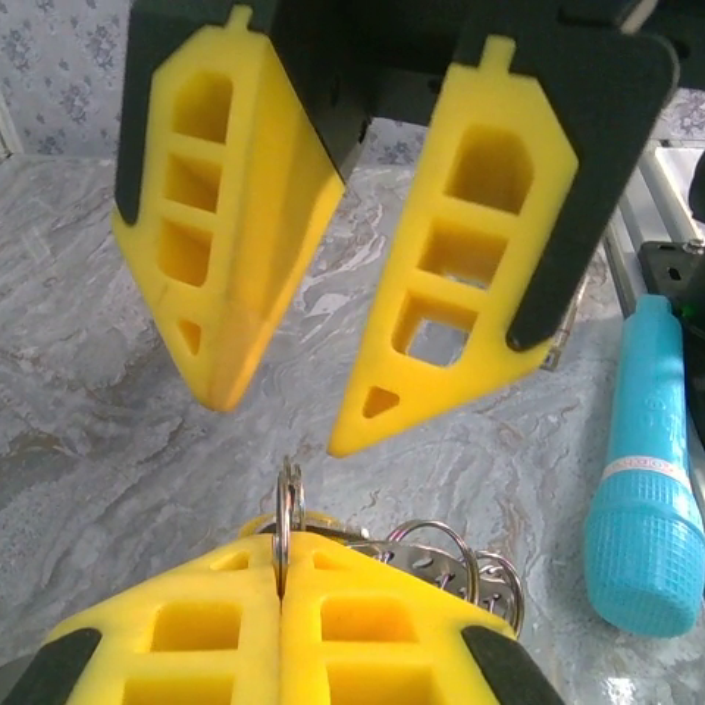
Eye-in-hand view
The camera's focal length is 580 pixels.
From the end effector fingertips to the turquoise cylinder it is 227mm.
